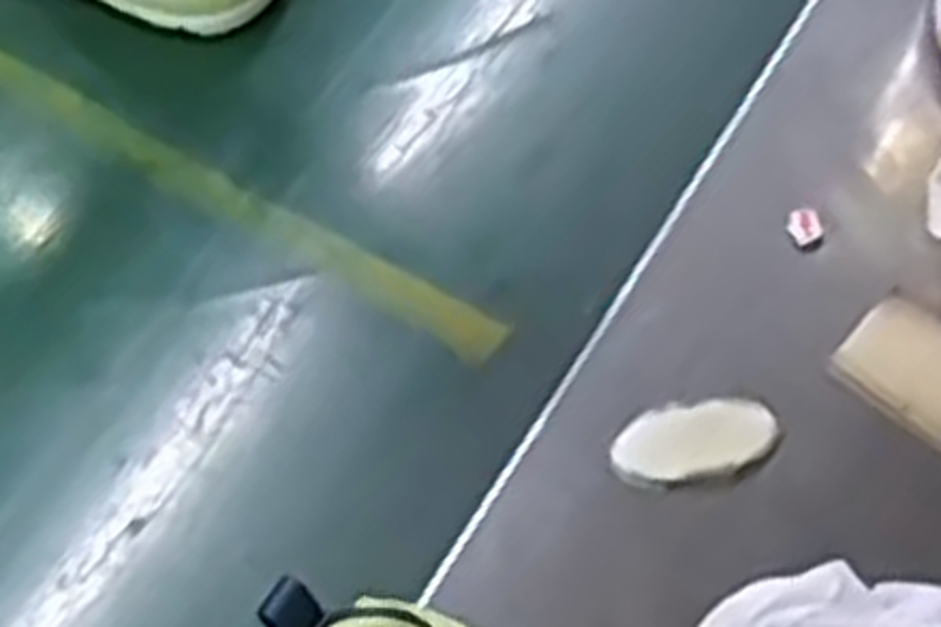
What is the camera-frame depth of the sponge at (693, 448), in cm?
59.8
